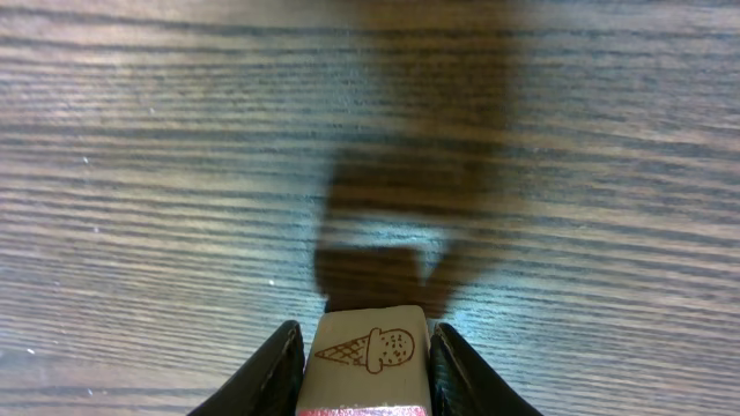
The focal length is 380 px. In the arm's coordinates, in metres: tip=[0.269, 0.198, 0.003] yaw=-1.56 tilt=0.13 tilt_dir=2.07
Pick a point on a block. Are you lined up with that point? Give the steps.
Block: pixel (365, 379)
Spot straight below the gripper: (365, 344)
Error right in the picture ≈ 0.002 m
Error up in the picture ≈ 0.004 m
Picture right, in the arm's axes = (cos(yaw), sin(yaw)) = (cos(-1.56), sin(-1.56)) = (0.011, -1.000)
Picture up, in the arm's axes = (-sin(yaw), cos(yaw)) = (1.000, 0.011)
Move = error right * picture right + error up * picture up = 0.002 * (0.011, -1.000) + 0.004 * (1.000, 0.011) = (0.004, -0.002) m
New position = tip + move = (0.269, 0.198) + (0.004, -0.002) = (0.273, 0.196) m
Distance to move = sqrt(0.004^2 + (-0.002)^2) = 0.004 m
Lined up (within 0.02 m)? 0.004 < 0.02, so yes
